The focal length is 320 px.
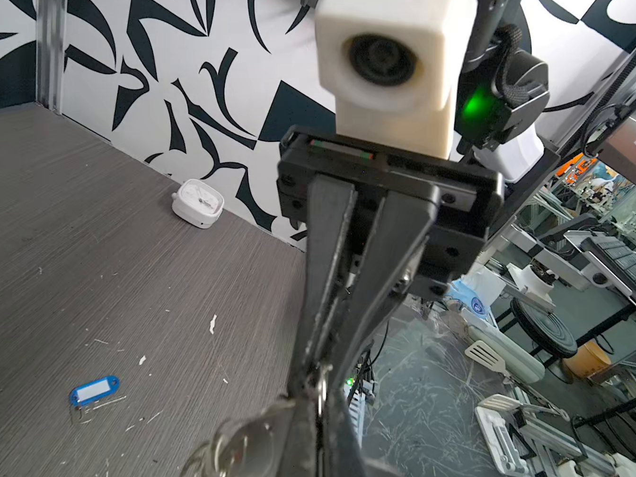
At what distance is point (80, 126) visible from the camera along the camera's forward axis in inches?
27.85

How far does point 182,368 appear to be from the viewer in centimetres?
44.9

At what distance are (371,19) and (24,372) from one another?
1.609 ft

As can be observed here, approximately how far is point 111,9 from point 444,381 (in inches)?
39.32

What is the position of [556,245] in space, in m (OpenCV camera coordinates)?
(0.531, 0.014, 0.708)

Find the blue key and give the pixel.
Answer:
(94, 390)

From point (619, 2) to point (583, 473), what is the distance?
843 millimetres

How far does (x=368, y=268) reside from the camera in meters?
0.121

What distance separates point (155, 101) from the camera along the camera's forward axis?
712 millimetres

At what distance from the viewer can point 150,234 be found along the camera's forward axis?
0.586m

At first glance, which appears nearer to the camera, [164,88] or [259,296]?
[259,296]

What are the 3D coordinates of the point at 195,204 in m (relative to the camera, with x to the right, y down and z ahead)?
(-0.248, -0.067, 0.644)

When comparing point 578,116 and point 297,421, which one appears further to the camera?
point 578,116

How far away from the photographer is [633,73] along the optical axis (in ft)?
1.741

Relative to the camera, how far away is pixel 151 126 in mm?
744

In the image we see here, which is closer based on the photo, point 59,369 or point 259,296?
point 59,369

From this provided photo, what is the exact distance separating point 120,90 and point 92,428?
65.4cm

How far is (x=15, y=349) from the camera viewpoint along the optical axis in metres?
0.374
